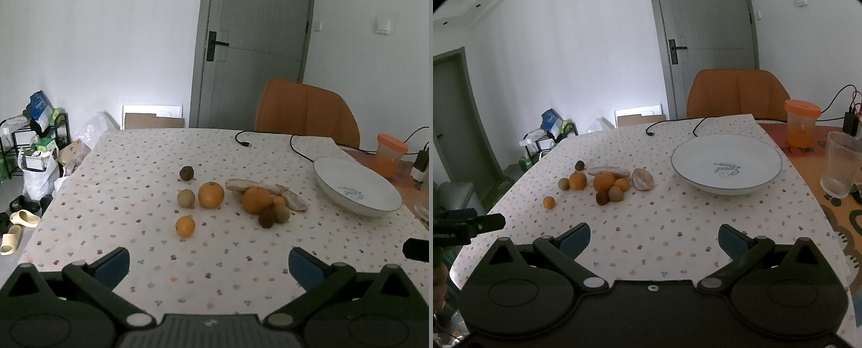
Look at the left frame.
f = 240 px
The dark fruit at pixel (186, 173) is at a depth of 40.5 cm.
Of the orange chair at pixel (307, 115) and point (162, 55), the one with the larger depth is point (162, 55).
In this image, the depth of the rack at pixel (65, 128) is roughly 162.8 cm.
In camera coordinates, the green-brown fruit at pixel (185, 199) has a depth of 33.8 cm.
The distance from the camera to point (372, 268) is 26.1 cm.
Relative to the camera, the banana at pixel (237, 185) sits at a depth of 35.8 cm.
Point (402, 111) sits 86.1 cm from the camera.
